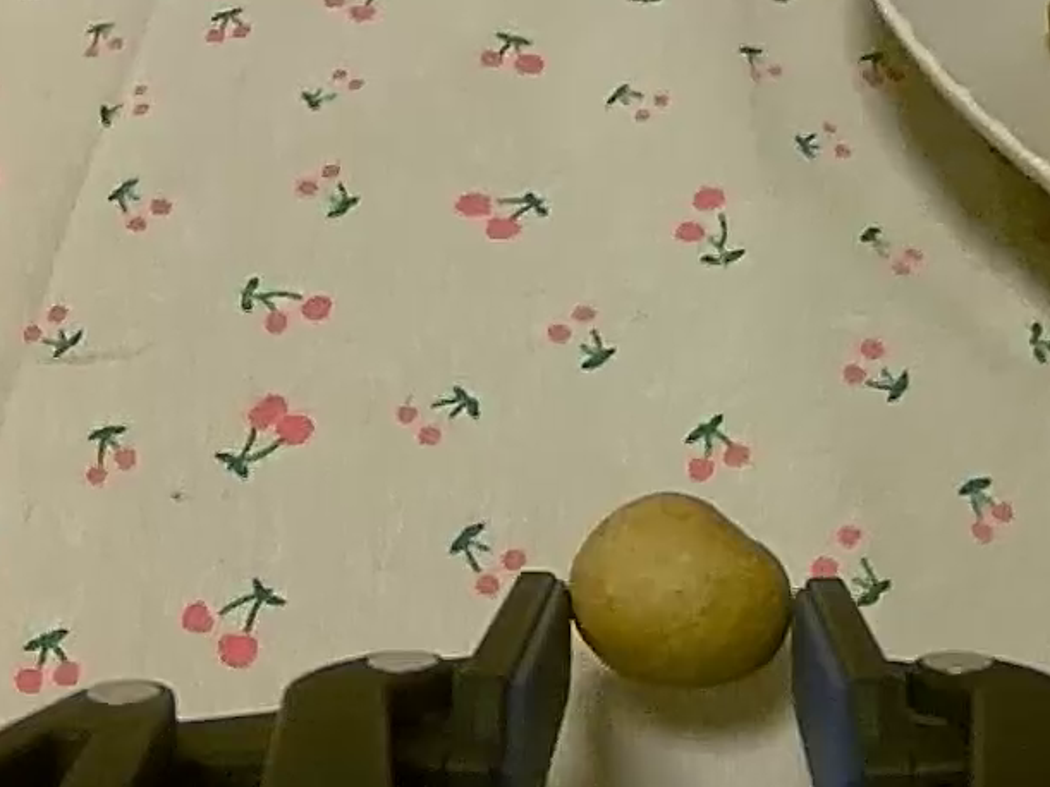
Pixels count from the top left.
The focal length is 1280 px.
Would the centre of the photo get closer to the cherry-print cloth at (186, 217) if the cherry-print cloth at (186, 217) were nudged slightly rightward?
a: no b: yes

b

Reading the photo right to left like a line of Arabic text, do you come to the cherry-print cloth at (186, 217) after or before the photo's centre?
a: after b: before

a

